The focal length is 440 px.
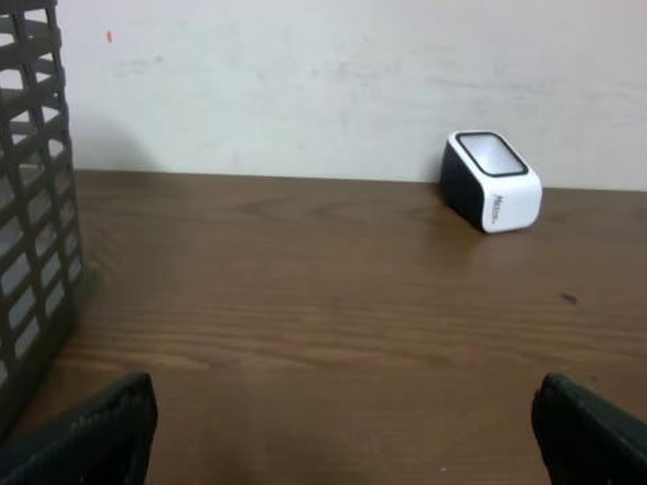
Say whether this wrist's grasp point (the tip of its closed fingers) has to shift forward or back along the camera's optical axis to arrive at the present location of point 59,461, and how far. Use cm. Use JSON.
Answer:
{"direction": "back", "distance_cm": 2.8}

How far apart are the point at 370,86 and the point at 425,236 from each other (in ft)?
0.685

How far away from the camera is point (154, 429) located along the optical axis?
9.7 cm

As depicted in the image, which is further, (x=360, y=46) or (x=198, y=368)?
(x=360, y=46)

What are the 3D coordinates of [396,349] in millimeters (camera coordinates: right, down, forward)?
(58, 84, 342)

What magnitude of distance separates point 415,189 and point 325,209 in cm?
15.0

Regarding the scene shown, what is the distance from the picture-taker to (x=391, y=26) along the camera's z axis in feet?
1.712

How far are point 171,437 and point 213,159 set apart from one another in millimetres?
407

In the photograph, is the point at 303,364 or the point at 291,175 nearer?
the point at 303,364

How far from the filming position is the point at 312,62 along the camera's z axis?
53.9 cm

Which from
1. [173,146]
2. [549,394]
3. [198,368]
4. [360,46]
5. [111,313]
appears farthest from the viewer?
[173,146]

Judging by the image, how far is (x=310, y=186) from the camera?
599 mm

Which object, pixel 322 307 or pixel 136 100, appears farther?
pixel 136 100

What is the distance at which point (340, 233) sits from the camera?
0.495m

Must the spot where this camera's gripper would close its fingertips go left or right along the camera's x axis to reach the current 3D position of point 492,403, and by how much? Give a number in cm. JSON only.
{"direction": "right", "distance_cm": 11.6}

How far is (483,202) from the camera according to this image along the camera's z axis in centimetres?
49.0

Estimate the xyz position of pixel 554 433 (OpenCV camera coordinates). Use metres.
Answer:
(0.046, 0.038, 0.085)

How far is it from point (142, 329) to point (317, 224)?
230 mm

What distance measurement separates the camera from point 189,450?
0.861ft

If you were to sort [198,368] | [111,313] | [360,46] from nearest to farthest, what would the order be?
1. [198,368]
2. [111,313]
3. [360,46]

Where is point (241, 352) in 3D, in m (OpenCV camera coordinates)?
(-0.061, 0.083, 0.332)

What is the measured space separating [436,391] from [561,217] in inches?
14.80

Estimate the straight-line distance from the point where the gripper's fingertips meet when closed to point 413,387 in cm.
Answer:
23.5

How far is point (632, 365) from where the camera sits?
1.116 feet

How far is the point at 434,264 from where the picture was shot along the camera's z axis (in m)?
0.451

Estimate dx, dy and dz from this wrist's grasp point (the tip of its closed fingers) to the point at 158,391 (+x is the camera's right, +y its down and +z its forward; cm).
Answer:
(-11.4, 6.6, 20.2)

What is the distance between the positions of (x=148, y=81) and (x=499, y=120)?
0.459 meters
